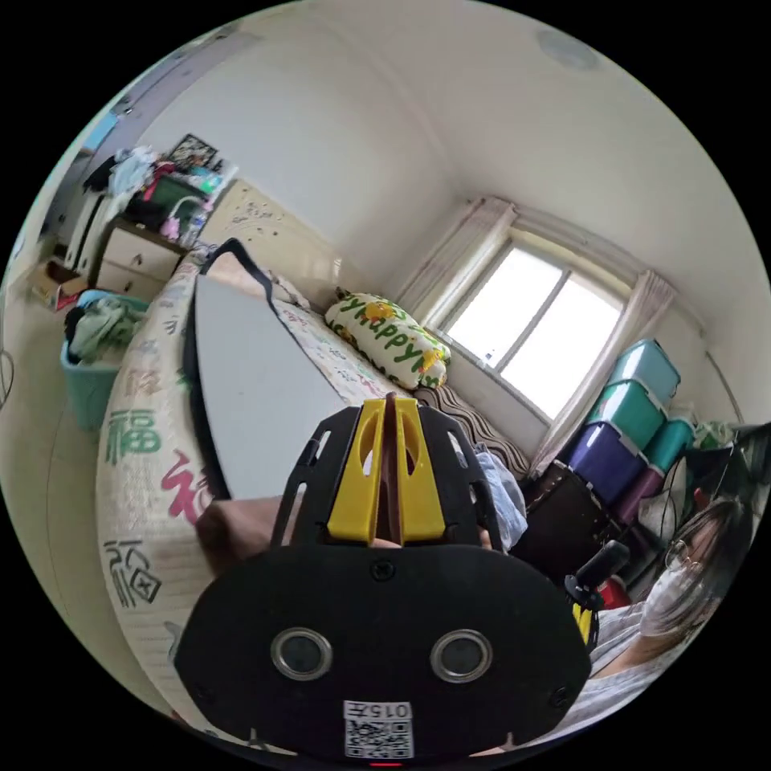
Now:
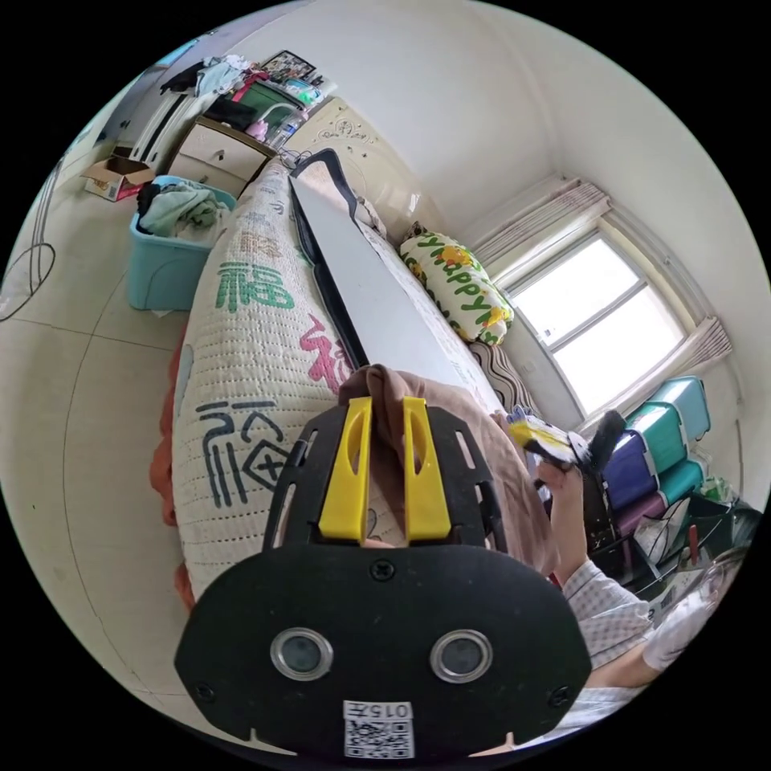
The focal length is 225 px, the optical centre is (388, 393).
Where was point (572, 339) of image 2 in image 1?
[514, 353]
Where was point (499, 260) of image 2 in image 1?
[423, 302]
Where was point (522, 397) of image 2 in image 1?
[479, 428]
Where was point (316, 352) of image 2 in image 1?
[177, 488]
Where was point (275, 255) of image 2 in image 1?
[154, 391]
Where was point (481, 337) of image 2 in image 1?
[422, 383]
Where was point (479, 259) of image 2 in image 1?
[404, 306]
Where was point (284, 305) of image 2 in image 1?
[151, 449]
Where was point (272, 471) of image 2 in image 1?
[145, 588]
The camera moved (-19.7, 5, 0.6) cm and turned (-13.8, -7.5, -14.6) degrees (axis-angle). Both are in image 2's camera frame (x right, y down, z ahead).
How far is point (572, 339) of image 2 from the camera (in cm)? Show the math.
Same point in image 1: (514, 353)
Lens distortion: too large to triangulate
Depth by eye: about 192.8 cm
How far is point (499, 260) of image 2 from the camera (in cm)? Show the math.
Same point in image 1: (423, 302)
Lens distortion: too large to triangulate
Depth by eye: about 211.5 cm
